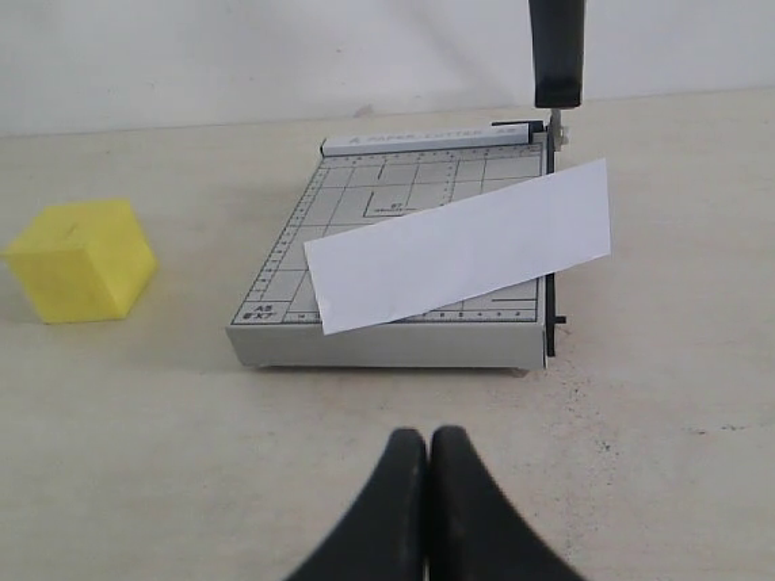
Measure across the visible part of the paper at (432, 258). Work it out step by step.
True span ≈ 17.8 cm
Edges: (315, 291), (607, 209)
Apparent span = √((607 - 315)² + (291 - 209)²) = 303 px
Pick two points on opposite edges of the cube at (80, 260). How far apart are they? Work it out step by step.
True span ≈ 8.8 cm
Edges: (56, 206), (107, 319)
Apparent span = √((107 - 56)² + (319 - 206)²) = 124 px
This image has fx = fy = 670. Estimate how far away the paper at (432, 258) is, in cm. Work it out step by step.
Distance from the camera = focal length × true span / apparent span = 670 × 17.8 / 303 = 39.4 cm
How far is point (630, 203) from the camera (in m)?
0.482
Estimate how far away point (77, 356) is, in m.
0.436
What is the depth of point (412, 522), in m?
0.086
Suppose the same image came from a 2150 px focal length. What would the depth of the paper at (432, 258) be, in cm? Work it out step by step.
Distance from the camera = focal length × true span / apparent span = 2150 × 17.8 / 303 = 126.3 cm
